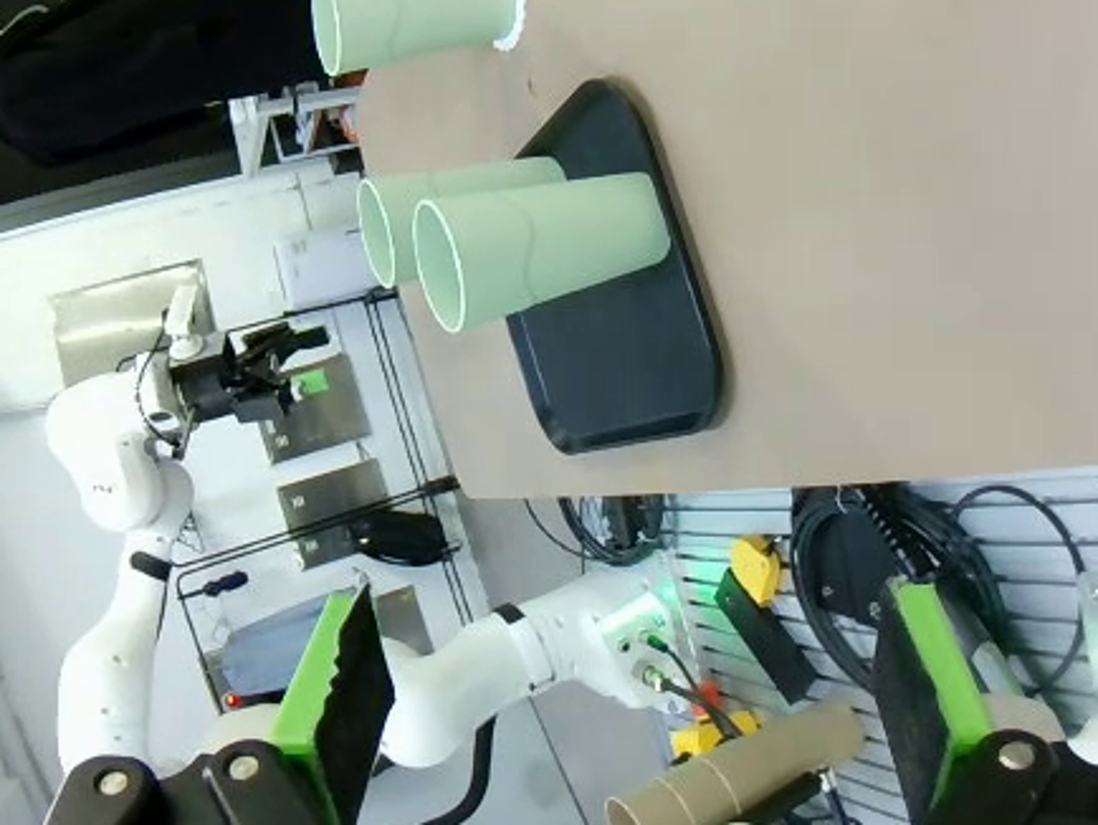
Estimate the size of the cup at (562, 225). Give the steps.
Physical span: about 16.7 cm
Opposite edges: (420, 273), (656, 194)
Span in pixels = sqrt((656 - 420)^2 + (273 - 194)^2) = 249 px
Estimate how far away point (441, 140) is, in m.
0.969
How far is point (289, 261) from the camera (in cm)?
428.5
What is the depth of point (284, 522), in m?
4.135
